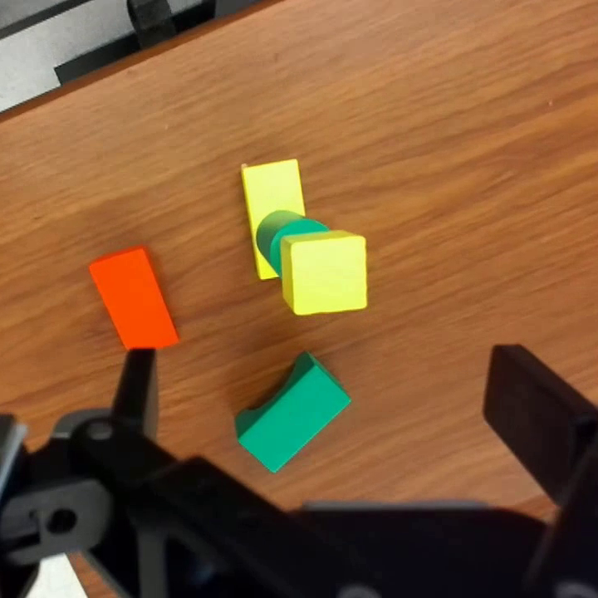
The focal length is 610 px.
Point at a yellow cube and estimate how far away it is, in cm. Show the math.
Pixel: (324, 256)
Opposite edges: (282, 273), (366, 271)
Size in the image = √((366 − 282)² + (273 − 271)²) = 84 px
True size ≈ 3.6 cm
Distance from the camera = focal length × true size / size in the image = 610 × 3.6 / 84 = 26.1 cm
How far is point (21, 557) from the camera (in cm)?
11.1
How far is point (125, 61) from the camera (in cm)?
33.5
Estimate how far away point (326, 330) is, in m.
0.372
